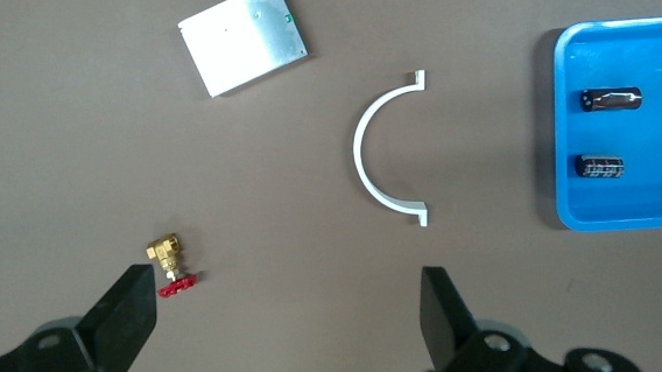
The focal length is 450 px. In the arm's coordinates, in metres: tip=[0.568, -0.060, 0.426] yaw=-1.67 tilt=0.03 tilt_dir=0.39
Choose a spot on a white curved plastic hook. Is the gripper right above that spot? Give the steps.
White curved plastic hook: pixel (412, 208)
Where the gripper would land: (313, 148)
Offset right in the picture: about 0.124 m
Offset up in the picture: about -0.077 m
Picture right, in the arm's axes = (cos(yaw), sin(yaw)) = (cos(-1.67), sin(-1.67)) = (-0.099, -0.995)
Picture up, in the arm's axes = (-sin(yaw), cos(yaw)) = (0.995, -0.099)
Move = offset right * picture right + offset up * picture up = 0.124 * (-0.099, -0.995) + (-0.077) * (0.995, -0.099) = (-0.089, -0.116) m
New position = tip + move = (0.568, -0.060) + (-0.089, -0.116) = (0.479, -0.176) m
Distance to move = sqrt((-0.089)^2 + (-0.116)^2) = 0.146 m
Lined up (within 0.02 m)? 0.146 >= 0.02, so no
